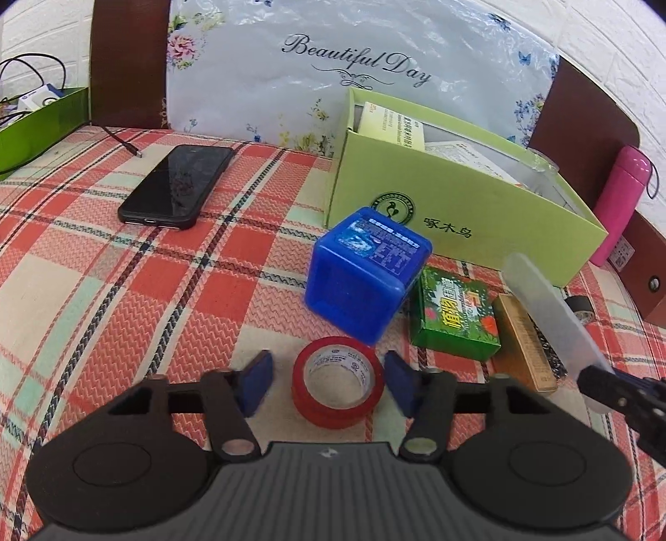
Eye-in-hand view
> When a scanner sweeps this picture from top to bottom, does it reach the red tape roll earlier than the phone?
no
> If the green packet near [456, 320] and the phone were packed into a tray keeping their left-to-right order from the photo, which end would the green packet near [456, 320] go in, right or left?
right
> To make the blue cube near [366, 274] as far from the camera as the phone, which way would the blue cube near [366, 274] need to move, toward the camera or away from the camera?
away from the camera
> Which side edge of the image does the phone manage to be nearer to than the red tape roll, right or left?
left
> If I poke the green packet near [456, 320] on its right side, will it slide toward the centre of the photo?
yes
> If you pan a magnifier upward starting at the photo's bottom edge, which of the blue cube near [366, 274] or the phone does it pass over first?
the blue cube
